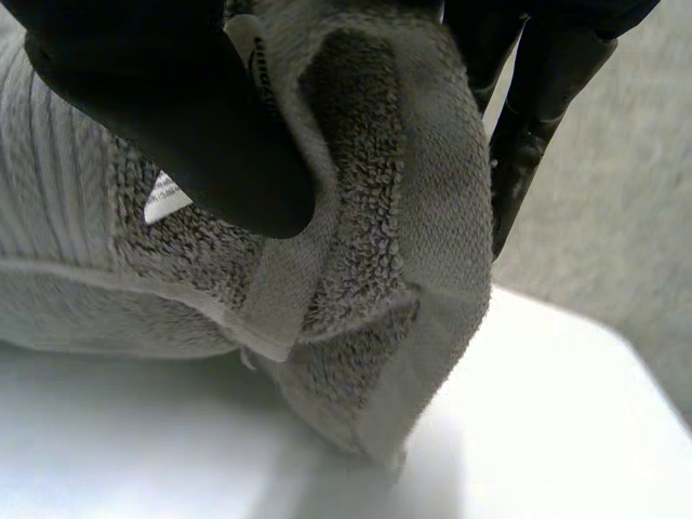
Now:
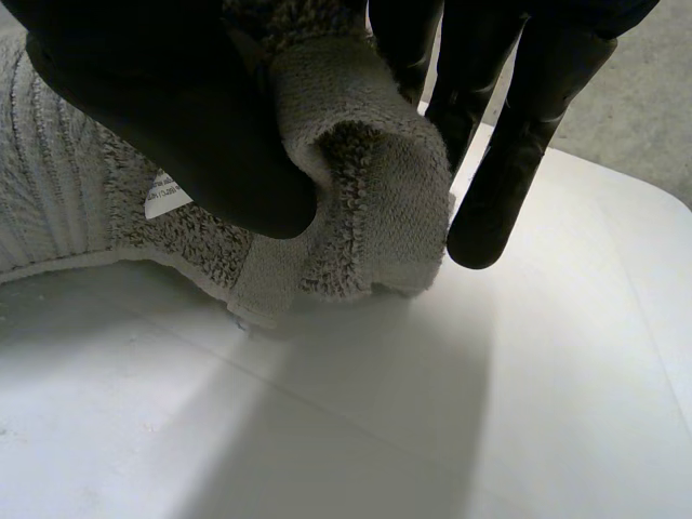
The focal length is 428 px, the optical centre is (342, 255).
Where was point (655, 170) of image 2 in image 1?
[600, 309]
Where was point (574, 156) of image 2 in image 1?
[527, 298]
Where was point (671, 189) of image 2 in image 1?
[617, 326]
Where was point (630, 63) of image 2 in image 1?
[564, 218]
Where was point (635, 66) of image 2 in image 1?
[568, 221]
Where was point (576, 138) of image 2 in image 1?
[527, 282]
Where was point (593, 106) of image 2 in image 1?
[537, 253]
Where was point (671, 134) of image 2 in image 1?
[609, 278]
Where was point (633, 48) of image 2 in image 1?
[563, 207]
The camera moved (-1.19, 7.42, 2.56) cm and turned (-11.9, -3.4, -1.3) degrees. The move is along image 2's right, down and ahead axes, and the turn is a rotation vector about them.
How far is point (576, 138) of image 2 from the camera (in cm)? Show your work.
In image 1: (527, 282)
Lens distortion: small
With the camera's turn undone = (527, 282) rotated by (11.9, 3.4, 1.3) degrees = (560, 197)
Shift in y = 197 − 138 = 59 px
Pixels from centre = 197 − 255 = -58 px
Depth = (focal length × move down − pixels from centre × move ahead) ÷ shift = (428 × 7.42 − (-58) × 2.56) ÷ 59 = (3175.76 − (-148.48)) ÷ 59 = 3324.24 ÷ 59 = 56.3 cm
